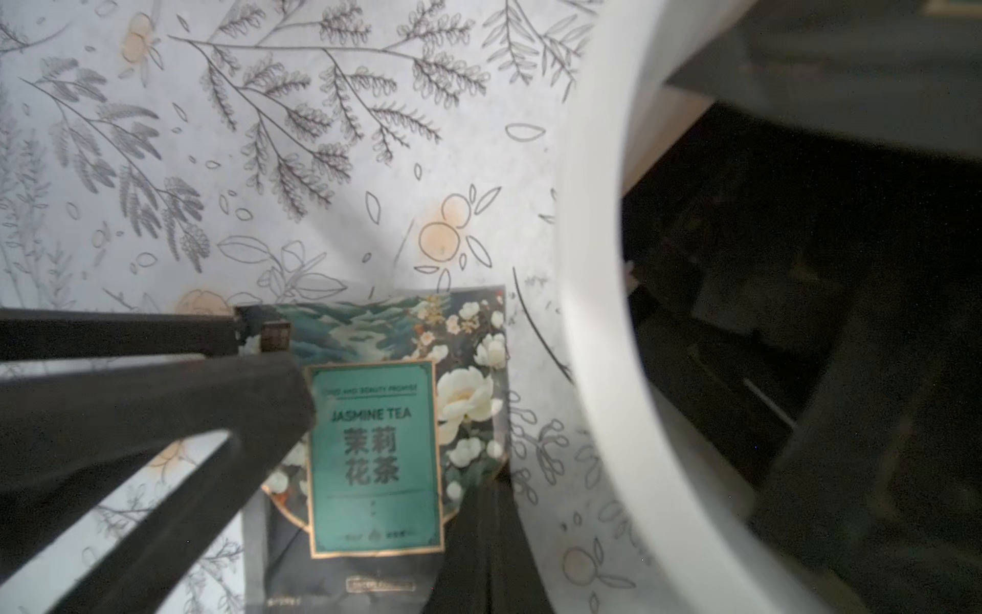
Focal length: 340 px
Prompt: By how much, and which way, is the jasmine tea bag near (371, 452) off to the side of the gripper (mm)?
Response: The lateral offset of the jasmine tea bag near (371, 452) from the gripper fingertips is 33mm left.

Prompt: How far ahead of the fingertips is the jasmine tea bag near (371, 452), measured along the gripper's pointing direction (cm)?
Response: In the gripper's forward direction, the gap from the tips to the jasmine tea bag near (371, 452) measures 0.7cm.

